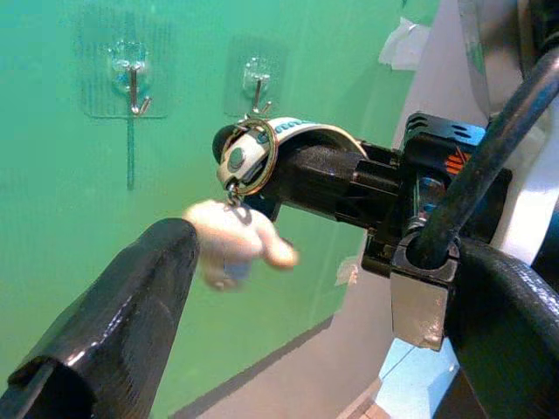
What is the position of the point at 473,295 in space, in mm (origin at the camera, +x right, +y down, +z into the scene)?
(42, 19, 78)

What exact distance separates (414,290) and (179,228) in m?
0.059

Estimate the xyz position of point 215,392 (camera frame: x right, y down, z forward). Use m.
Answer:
(-0.083, 0.220, 0.425)

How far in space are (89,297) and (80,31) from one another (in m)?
0.171

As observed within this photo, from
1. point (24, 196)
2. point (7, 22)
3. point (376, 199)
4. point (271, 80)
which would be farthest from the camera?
point (271, 80)

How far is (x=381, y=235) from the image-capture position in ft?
0.435

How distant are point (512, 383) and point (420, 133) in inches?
3.33

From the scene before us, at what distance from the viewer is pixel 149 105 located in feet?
0.711

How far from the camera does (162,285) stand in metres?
0.073

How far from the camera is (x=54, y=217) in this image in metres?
0.207

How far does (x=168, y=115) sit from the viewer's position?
0.744ft

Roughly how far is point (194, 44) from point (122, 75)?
0.160 feet

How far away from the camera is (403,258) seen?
0.085 meters

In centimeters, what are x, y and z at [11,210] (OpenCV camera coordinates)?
(-14.8, 0.0, 19.1)

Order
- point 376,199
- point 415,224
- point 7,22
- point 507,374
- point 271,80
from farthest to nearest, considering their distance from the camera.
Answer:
point 271,80 → point 7,22 → point 376,199 → point 415,224 → point 507,374

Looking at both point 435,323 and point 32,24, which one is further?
point 32,24

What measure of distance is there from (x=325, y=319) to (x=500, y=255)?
51.2cm

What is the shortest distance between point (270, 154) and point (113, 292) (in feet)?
0.253

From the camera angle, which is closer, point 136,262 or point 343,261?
point 136,262

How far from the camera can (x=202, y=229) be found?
0.385 ft

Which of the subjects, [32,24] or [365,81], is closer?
[32,24]

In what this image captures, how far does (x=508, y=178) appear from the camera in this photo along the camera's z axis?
0.109 meters

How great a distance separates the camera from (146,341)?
0.223 ft
